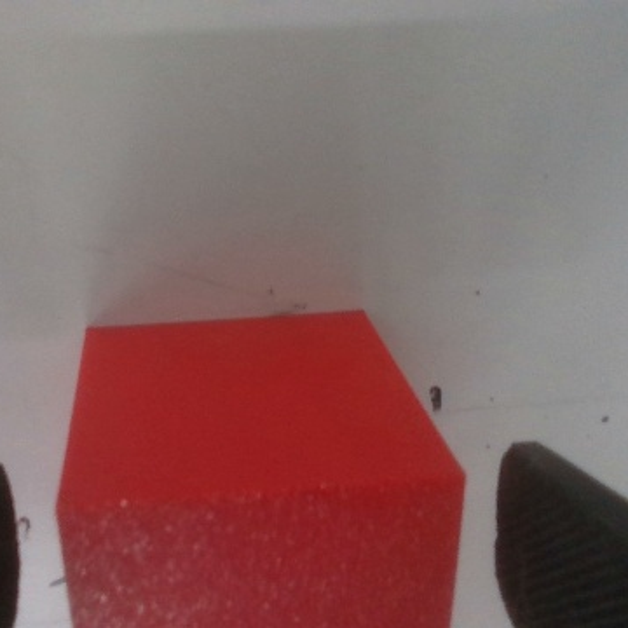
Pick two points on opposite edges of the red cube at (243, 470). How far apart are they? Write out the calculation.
Actual size ≈ 4.9 cm
Edge pixels: (63, 470), (461, 470)
Size in pixels = 461 - 63 = 398 px
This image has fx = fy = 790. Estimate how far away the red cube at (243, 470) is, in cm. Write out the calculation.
Distance = focal length × actual size / size in pixels = 790 × 4.9 / 398 = 9.7 cm
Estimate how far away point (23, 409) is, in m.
0.137
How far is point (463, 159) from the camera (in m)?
0.131
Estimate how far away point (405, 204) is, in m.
0.132
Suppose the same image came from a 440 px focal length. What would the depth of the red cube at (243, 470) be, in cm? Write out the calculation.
Distance = focal length × actual size / size in pixels = 440 × 4.9 / 398 = 5.4 cm
